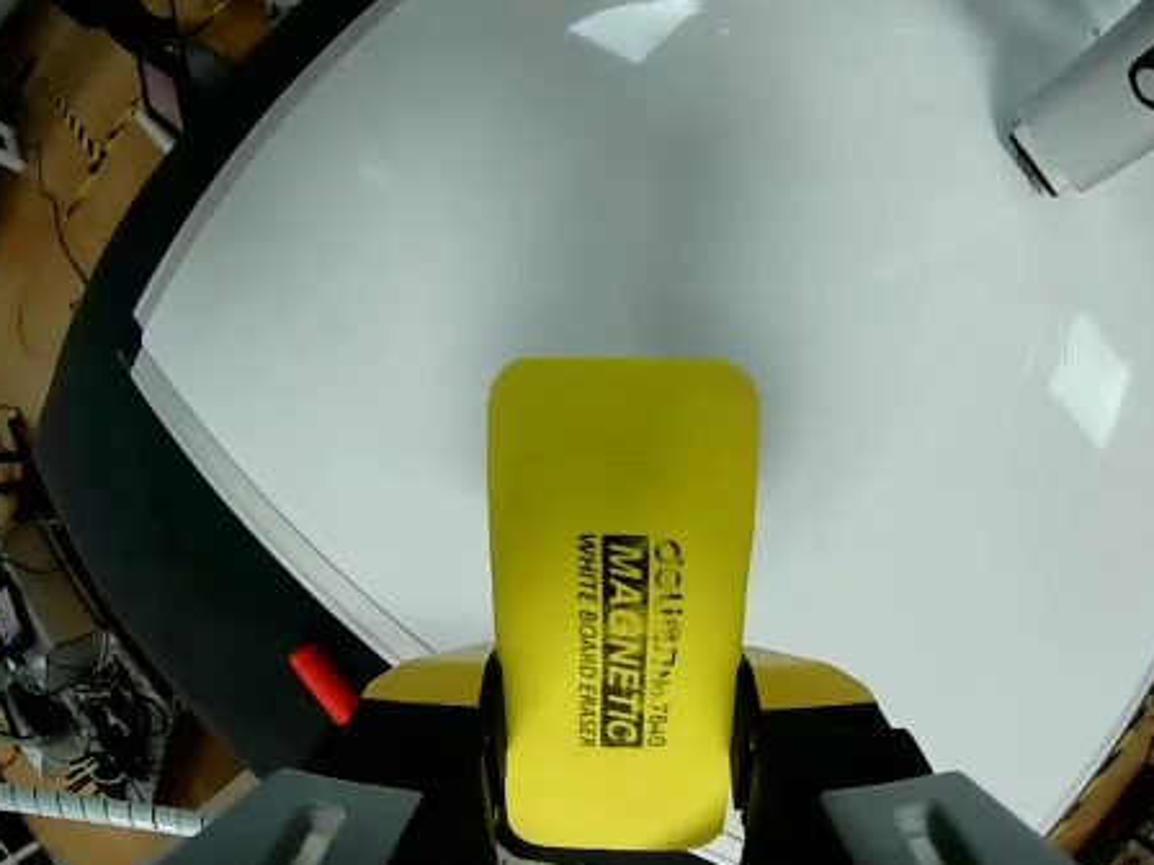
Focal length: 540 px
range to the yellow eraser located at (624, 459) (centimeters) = 9.4
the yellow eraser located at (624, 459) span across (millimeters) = 46
